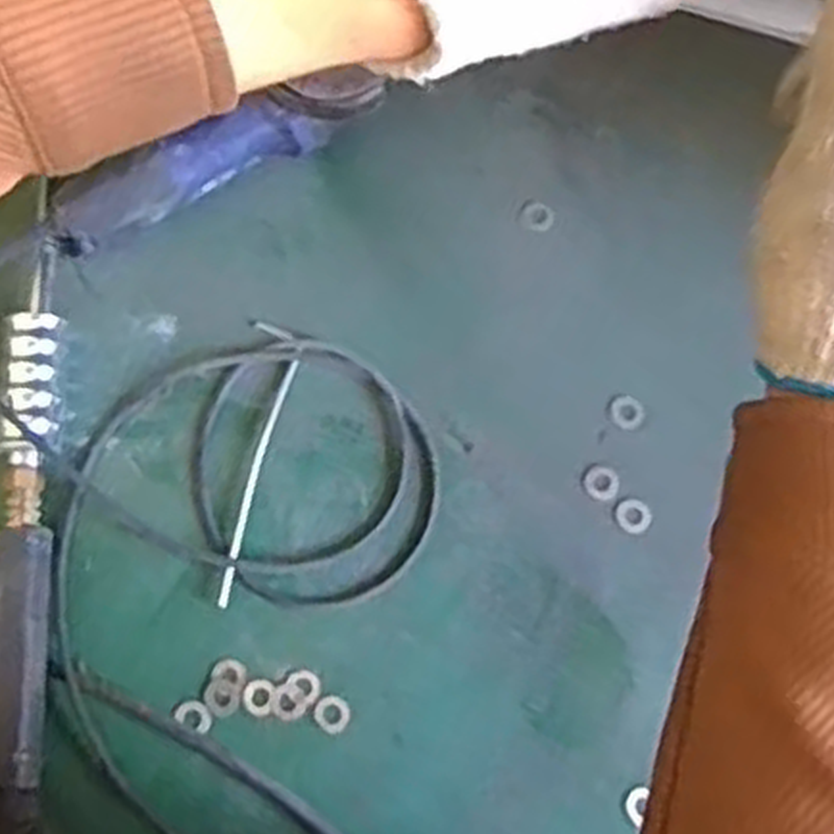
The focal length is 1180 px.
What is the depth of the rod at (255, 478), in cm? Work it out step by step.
Edges: (290, 358), (217, 607)
True span ≈ 18.5 cm
Span in pixels = √((290 − 217)² + (607 − 358)²) = 259 px
Depth = focal length × true span / span in pixels = 1180 × 18.5 / 259 = 84.3 cm
